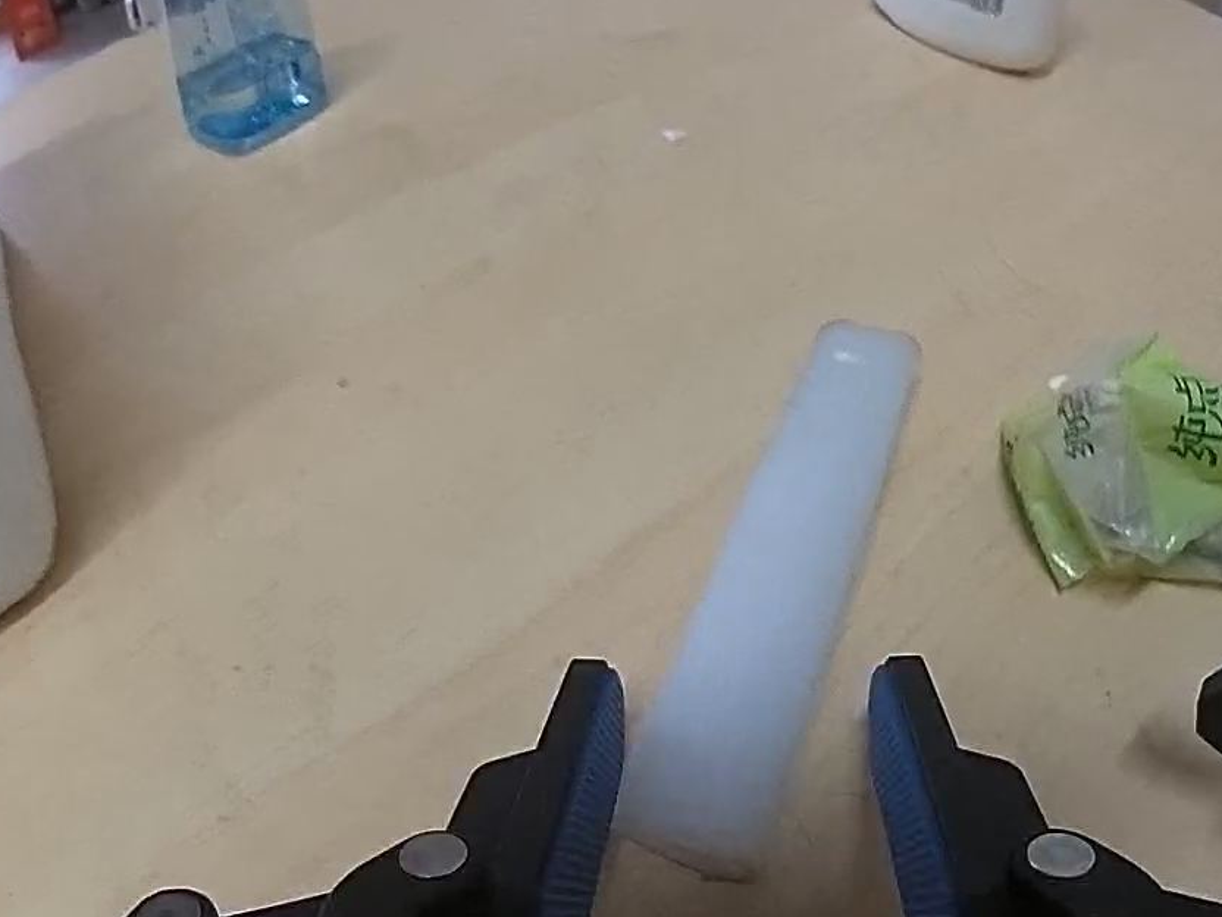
1. Estimate the white foam stick's real width, not how big it looks in the image. (in mm)
around 23 mm
2. Can you tell how far the white foam stick is from the camera? (in mm)
around 143 mm
